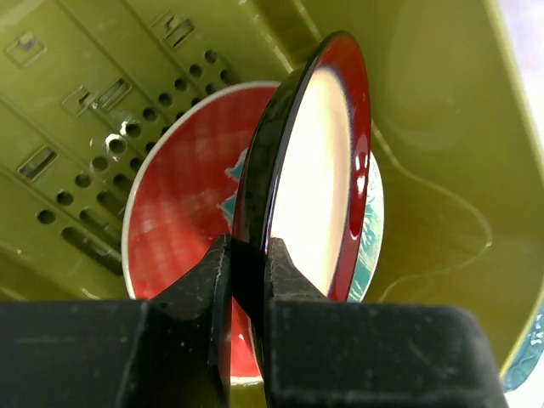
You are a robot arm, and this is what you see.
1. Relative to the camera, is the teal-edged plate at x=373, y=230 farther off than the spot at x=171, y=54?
Yep.
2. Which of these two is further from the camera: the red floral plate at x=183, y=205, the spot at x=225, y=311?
That would be the red floral plate at x=183, y=205.
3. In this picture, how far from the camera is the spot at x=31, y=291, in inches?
That's 7.8 in.
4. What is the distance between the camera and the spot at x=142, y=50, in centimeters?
The camera is 22.0 cm from the spot at x=142, y=50.
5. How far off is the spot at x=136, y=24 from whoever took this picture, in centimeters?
Depth: 21.6 cm.
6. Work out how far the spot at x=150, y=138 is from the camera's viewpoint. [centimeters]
23.4 cm from the camera.
